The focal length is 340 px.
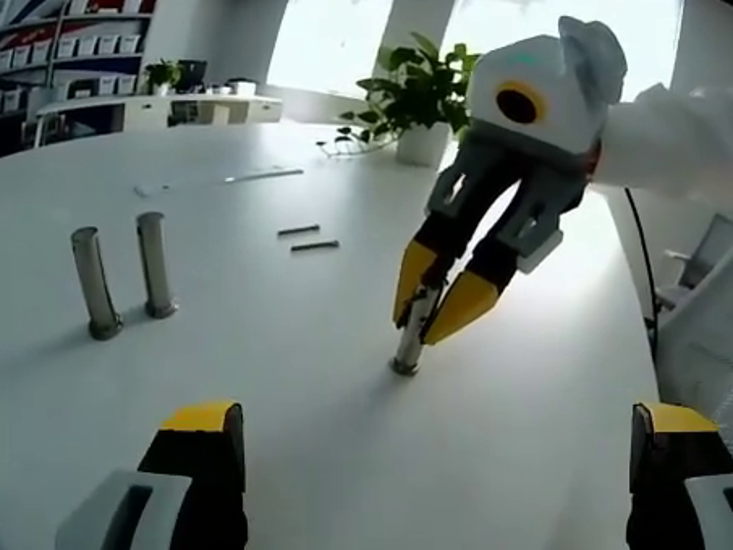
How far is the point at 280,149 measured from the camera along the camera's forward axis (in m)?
0.73

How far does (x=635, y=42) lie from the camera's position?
144.7cm

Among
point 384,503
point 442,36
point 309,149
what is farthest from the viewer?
point 442,36

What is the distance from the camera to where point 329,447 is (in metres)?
0.15

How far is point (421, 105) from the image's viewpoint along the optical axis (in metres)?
0.76

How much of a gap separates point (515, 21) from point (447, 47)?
61.8 cm

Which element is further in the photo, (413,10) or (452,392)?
(413,10)

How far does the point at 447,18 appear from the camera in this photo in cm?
219.6

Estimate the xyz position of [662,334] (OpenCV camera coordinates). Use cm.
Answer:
(31.0, 7.0, 26.1)

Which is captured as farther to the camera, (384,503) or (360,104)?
(360,104)

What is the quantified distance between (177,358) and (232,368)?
36 millimetres

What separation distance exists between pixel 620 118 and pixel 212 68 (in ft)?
19.88

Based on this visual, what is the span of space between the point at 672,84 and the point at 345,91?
9.749 ft

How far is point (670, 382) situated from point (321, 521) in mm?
319

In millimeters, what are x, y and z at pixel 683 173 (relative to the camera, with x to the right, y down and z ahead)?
(234, -76, 167)

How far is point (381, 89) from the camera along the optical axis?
74.6 centimetres

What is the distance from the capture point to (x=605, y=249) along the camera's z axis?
0.55 metres

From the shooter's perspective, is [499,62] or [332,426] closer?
[499,62]

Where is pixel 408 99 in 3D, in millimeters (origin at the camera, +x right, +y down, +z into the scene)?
(91, -436, 769)

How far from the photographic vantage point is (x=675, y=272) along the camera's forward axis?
5.553 feet

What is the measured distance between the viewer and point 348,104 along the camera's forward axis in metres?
3.16

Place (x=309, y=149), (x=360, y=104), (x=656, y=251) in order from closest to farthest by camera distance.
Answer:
(x=309, y=149), (x=656, y=251), (x=360, y=104)

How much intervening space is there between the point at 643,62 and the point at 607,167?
2.58 meters
